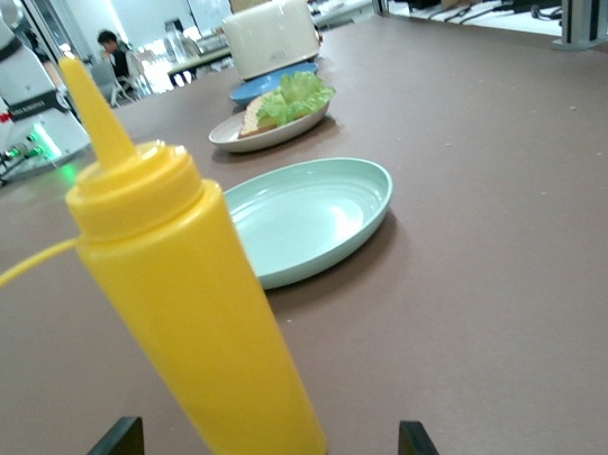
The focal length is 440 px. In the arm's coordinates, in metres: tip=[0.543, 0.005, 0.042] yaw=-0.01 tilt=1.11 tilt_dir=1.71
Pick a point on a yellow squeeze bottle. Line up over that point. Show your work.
Yellow squeeze bottle: pixel (194, 326)
Where the gripper would land: (275, 429)
Error right in the image ≈ -0.004 m
Error up in the image ≈ -0.003 m
Image right, in the arm's axes = (cos(yaw), sin(yaw)) = (cos(-0.01), sin(-0.01)) = (1.000, -0.010)
Image up, in the arm's axes = (-sin(yaw), cos(yaw)) = (0.010, 1.000)
Move = error right × image right + error up × image up = -0.004 × (1.000, -0.010) + (-0.003) × (0.010, 1.000) = (-0.004, -0.003) m
New position = tip + move = (0.543, 0.005) + (-0.004, -0.003) = (0.539, 0.002) m
Length of the move = √((-0.004)² + (-0.003)²) = 0.005 m
Lined up before the move (within 0.02 m)? 0.005 < 0.02, so yes
